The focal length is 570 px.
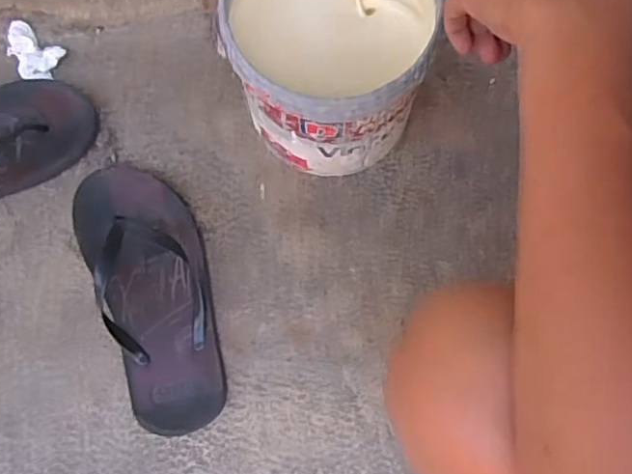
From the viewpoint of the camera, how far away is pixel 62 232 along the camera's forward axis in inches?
23.47

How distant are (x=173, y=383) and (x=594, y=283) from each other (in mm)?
433

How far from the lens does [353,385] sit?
0.56 m

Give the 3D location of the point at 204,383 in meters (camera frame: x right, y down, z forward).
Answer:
(-0.106, 0.140, 0.551)

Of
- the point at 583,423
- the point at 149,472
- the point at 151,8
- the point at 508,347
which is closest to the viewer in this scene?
the point at 583,423

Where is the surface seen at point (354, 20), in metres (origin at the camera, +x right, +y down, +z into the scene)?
(0.035, -0.190, 0.500)

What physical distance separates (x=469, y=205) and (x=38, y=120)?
1.493 feet

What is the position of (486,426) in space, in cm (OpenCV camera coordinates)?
(7.1, 7.9, 23.5)

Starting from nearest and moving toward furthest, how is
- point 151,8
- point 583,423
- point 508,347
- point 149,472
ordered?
1. point 583,423
2. point 508,347
3. point 149,472
4. point 151,8

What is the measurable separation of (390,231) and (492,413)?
0.36m

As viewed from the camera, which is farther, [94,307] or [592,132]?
[94,307]

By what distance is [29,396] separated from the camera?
22.14 inches

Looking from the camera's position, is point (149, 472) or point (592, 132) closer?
point (592, 132)

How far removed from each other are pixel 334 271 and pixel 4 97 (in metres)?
0.39

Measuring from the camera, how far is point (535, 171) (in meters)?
0.22

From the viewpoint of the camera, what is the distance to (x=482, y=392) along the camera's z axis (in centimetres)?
23.8

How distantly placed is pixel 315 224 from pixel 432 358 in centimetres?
34.5

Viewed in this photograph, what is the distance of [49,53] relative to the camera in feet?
2.03

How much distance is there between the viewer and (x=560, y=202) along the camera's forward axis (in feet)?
0.71

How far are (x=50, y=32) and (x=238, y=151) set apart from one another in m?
0.24

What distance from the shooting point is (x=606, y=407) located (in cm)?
19.3

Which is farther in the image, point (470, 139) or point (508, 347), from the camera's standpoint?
point (470, 139)

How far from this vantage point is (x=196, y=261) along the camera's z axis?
0.55 m
